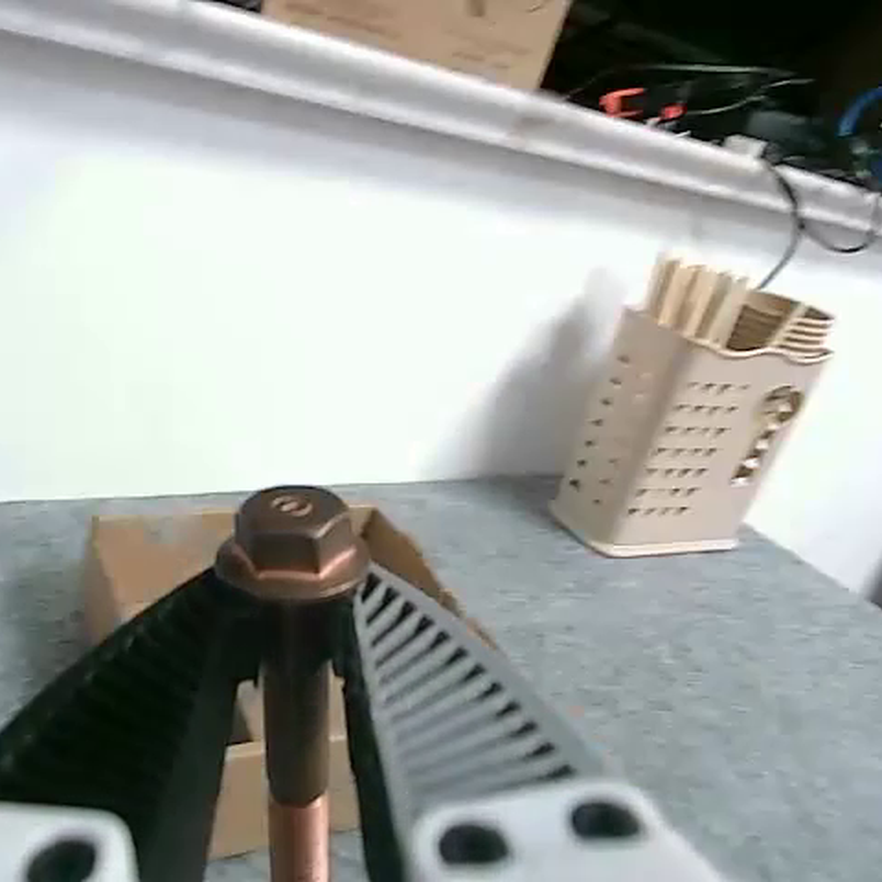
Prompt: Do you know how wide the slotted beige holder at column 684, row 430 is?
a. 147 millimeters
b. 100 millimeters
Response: a. 147 millimeters

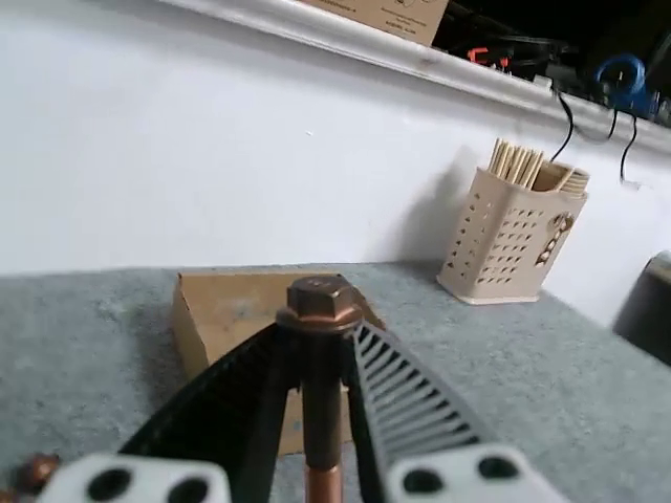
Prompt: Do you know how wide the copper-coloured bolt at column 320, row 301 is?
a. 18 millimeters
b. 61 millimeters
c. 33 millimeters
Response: a. 18 millimeters

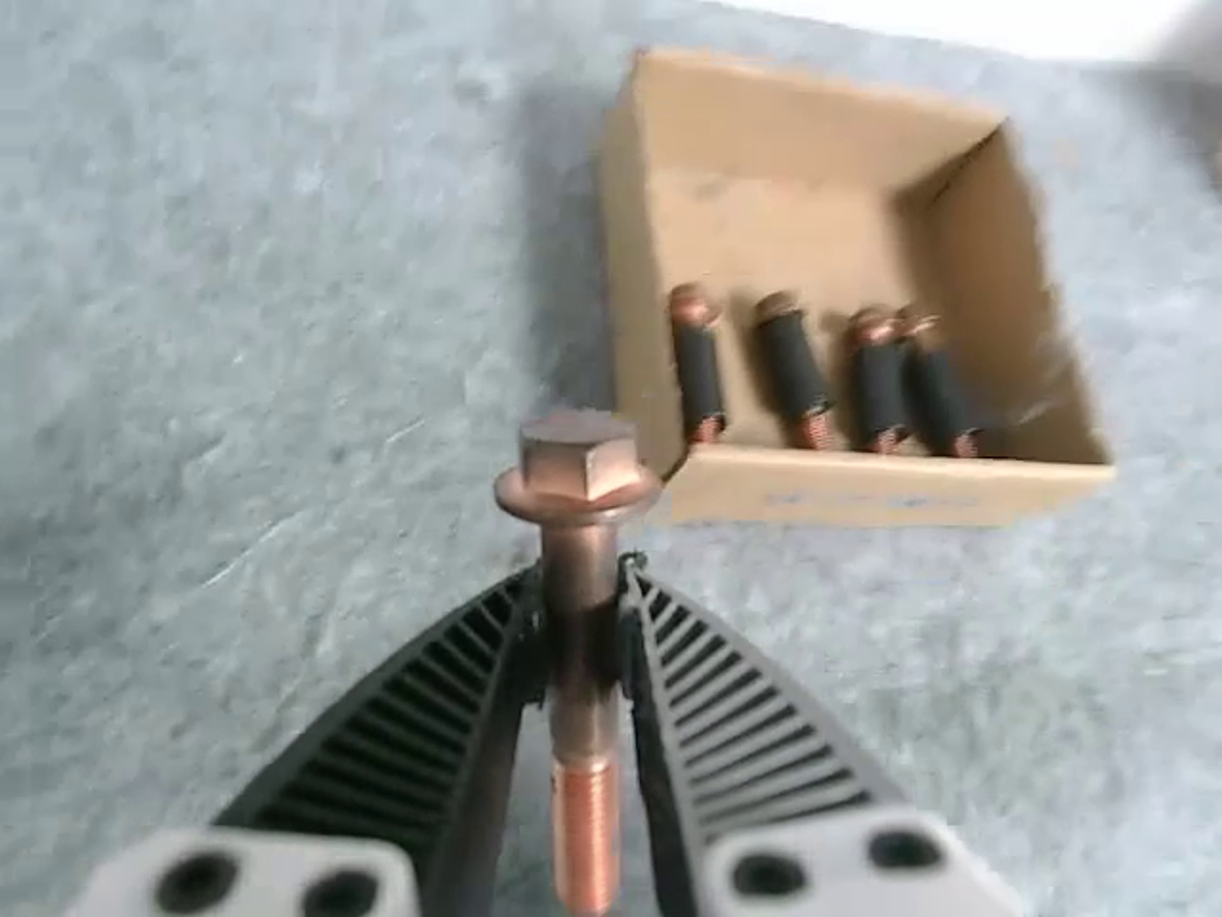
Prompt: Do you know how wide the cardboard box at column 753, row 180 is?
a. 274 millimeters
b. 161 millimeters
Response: b. 161 millimeters

